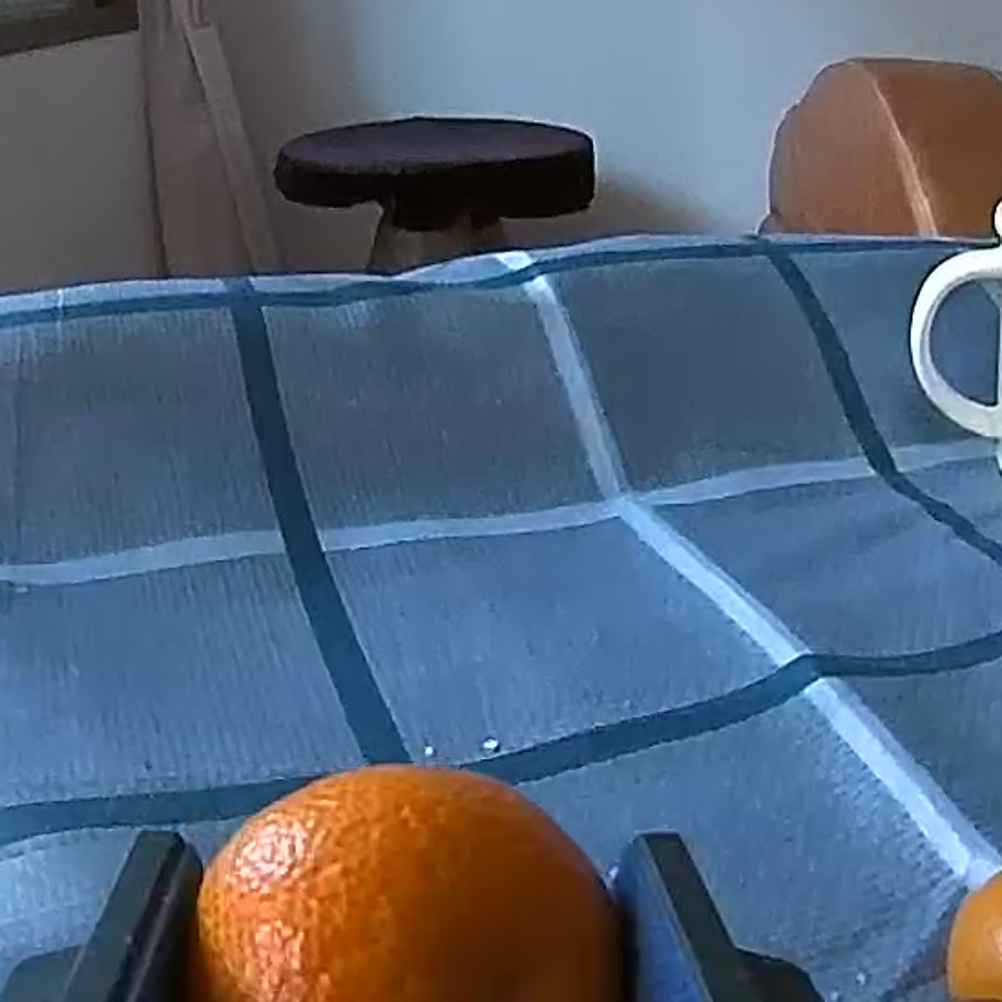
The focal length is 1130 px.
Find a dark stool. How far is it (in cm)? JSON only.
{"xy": [442, 181], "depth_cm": 195.7}
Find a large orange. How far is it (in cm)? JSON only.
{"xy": [402, 971], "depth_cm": 9.4}
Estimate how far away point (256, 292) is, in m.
0.379
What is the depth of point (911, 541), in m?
0.329
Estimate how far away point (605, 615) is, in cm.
29.8
